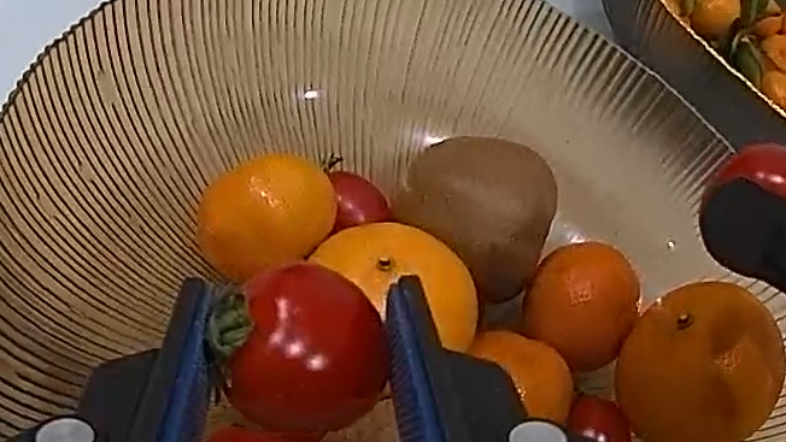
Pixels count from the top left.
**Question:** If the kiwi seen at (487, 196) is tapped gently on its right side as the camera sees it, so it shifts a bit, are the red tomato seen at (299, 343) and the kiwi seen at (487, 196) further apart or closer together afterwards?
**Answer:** closer together

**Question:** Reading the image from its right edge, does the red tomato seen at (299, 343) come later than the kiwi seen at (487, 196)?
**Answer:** yes

